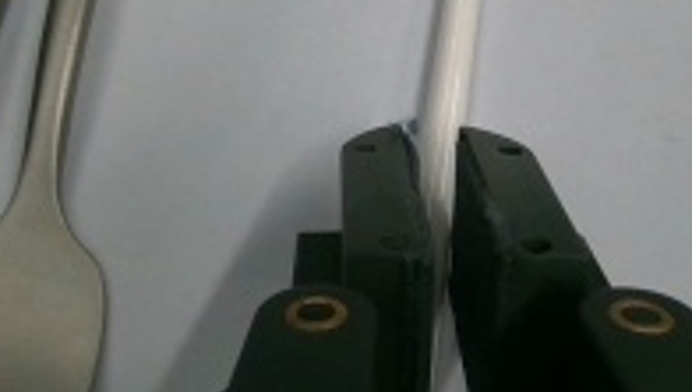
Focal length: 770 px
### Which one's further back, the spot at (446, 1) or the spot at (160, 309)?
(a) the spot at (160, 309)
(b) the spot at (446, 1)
b

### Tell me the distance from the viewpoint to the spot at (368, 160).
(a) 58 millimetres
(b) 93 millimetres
b

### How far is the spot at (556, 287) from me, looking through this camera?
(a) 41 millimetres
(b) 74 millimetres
b

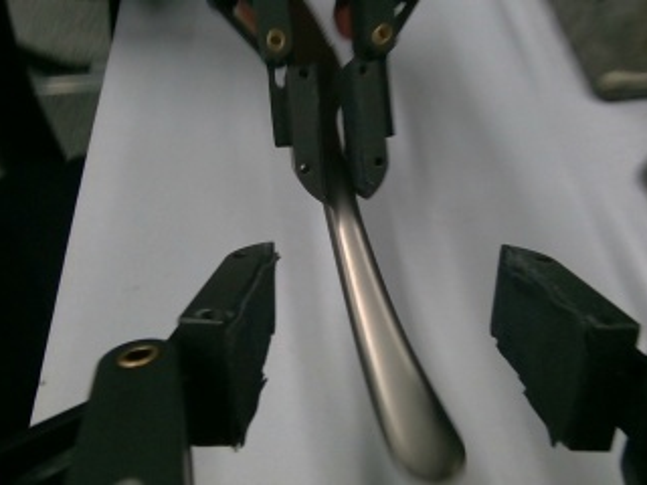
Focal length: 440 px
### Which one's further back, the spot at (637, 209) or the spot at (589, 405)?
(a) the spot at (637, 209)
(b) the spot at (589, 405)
a

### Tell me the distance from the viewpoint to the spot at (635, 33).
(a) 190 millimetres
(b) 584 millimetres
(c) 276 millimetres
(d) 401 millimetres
a

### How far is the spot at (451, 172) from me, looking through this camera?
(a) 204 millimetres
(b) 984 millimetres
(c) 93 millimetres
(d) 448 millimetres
a

